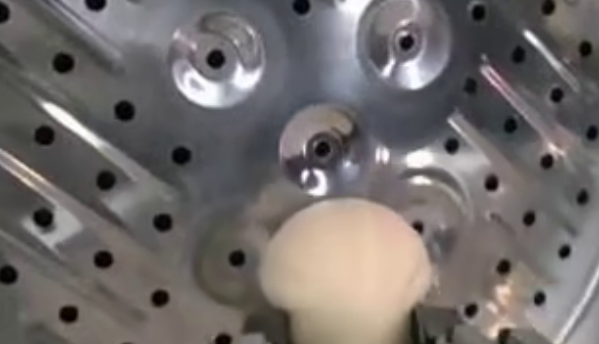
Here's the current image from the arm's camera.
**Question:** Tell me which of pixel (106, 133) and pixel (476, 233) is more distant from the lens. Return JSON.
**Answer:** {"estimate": "pixel (476, 233)"}

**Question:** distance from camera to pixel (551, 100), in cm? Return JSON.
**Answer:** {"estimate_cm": 26.6}

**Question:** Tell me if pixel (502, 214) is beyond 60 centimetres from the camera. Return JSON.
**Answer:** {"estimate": false}

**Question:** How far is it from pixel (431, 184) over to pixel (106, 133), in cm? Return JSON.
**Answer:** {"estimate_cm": 12.6}

